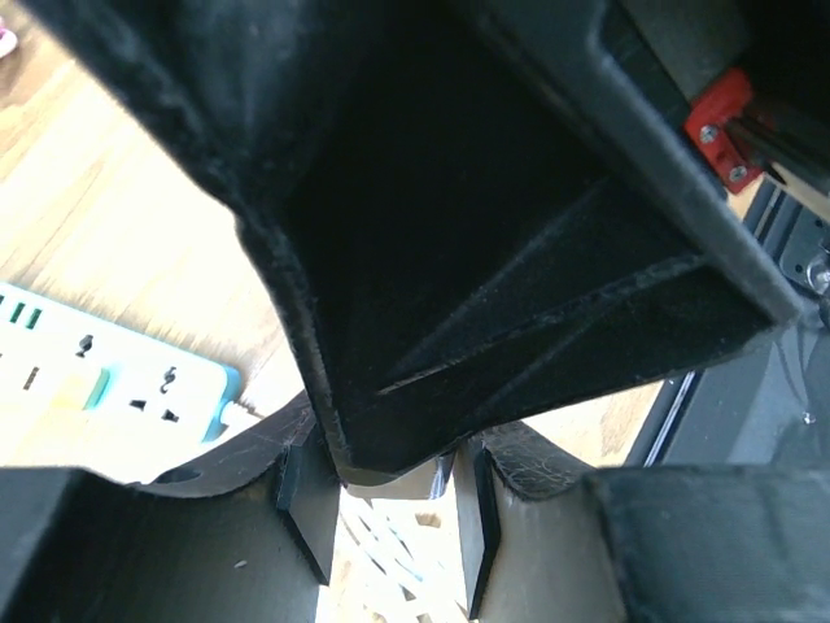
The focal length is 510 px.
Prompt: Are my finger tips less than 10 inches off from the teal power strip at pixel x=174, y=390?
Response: Yes

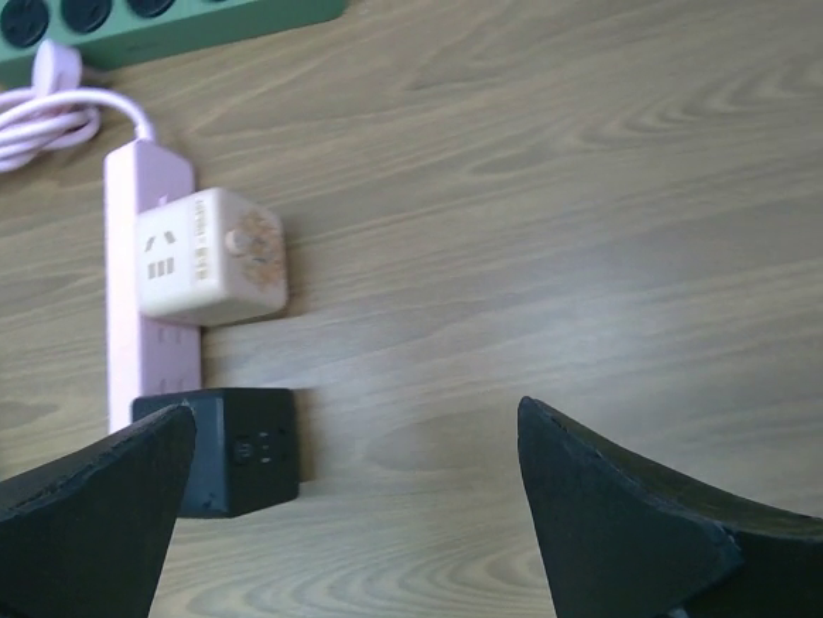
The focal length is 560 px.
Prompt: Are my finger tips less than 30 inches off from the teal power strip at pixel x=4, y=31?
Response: Yes

